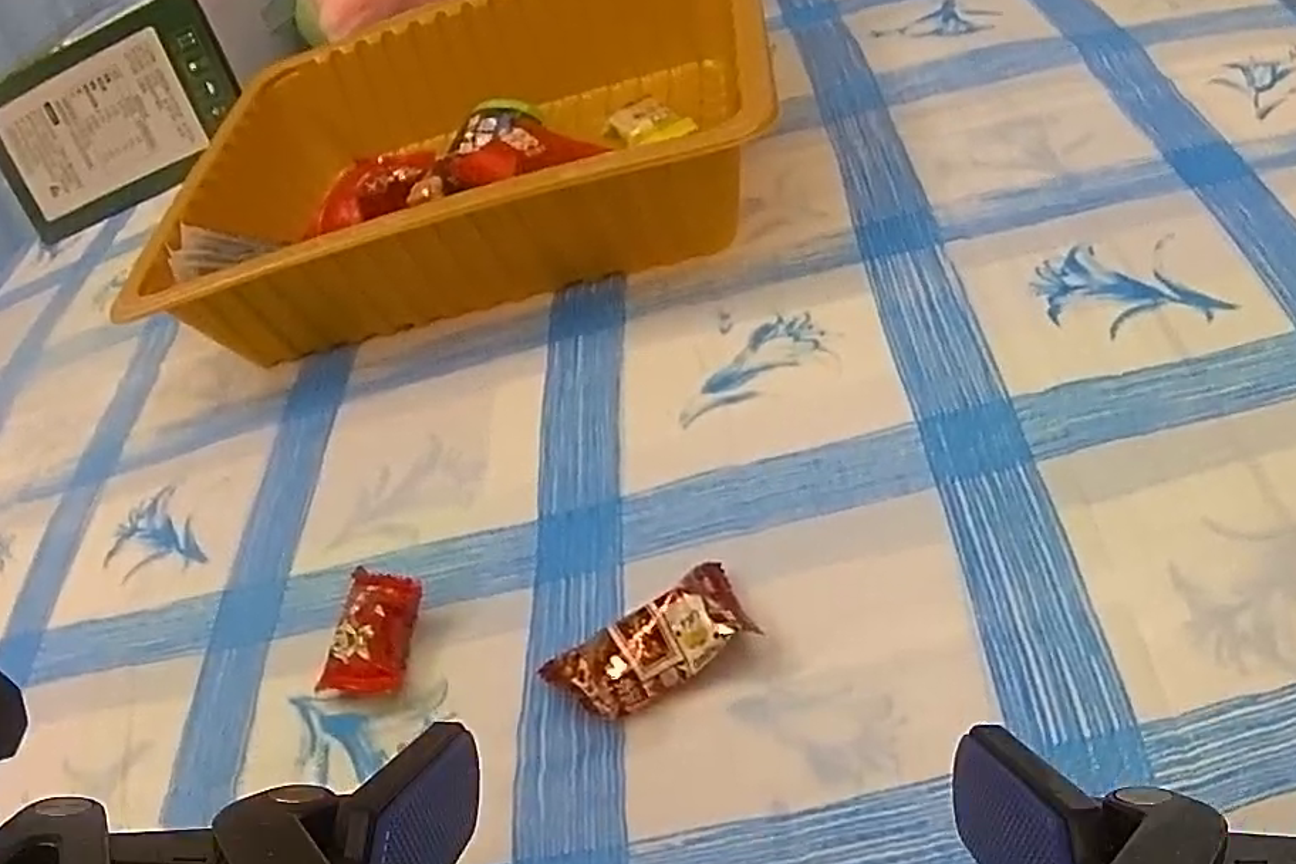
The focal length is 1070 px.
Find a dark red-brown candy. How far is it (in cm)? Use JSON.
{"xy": [652, 641], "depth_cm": 25.6}
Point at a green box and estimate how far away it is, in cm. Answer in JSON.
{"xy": [110, 134], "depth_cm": 59.7}
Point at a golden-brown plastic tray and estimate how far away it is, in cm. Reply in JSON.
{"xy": [493, 226], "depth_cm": 36.3}
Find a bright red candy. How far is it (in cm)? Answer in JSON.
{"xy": [368, 634], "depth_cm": 28.0}
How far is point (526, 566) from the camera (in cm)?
30.5
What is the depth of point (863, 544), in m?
0.28
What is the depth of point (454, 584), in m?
0.31
